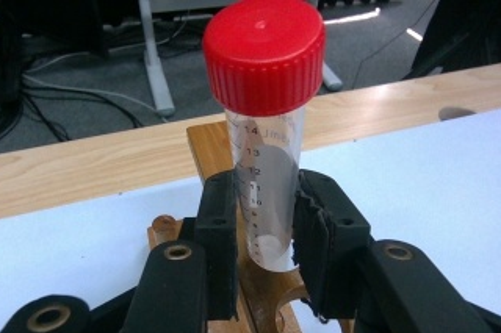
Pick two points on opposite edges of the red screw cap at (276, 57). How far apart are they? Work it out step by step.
Actual size ≈ 2.1 cm
Edges: (205, 57), (323, 57)
Size in the image = 323 - 205 = 118 px
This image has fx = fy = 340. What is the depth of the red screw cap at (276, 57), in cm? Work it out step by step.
Depth = focal length × actual size / size in the image = 340 × 2.1 / 118 = 6.1 cm
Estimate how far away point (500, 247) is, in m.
0.23
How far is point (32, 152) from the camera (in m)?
0.30
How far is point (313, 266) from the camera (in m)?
0.08
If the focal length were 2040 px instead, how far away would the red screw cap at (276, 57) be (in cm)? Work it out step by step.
Depth = focal length × actual size / size in the image = 2040 × 2.1 / 118 = 36.3 cm
